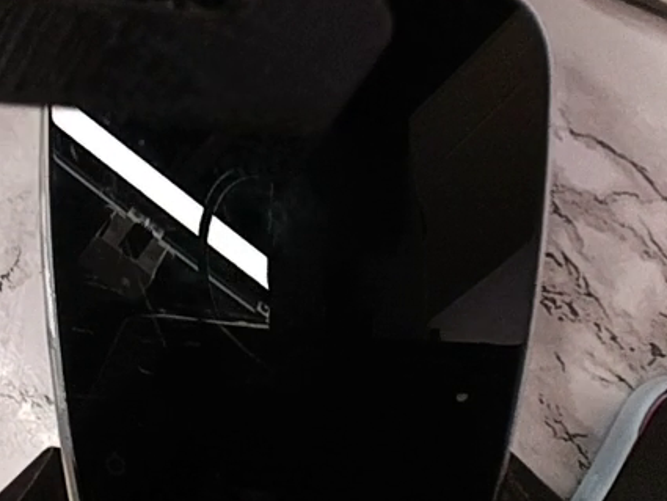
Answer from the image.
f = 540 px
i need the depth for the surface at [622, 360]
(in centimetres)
12.5 centimetres
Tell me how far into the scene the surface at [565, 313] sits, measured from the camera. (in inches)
5.0 inches
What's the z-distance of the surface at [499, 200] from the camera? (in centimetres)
7.8 centimetres
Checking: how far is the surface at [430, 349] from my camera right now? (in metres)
0.082 metres
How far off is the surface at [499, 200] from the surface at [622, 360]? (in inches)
3.1 inches
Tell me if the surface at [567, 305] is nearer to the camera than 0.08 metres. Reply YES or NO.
NO
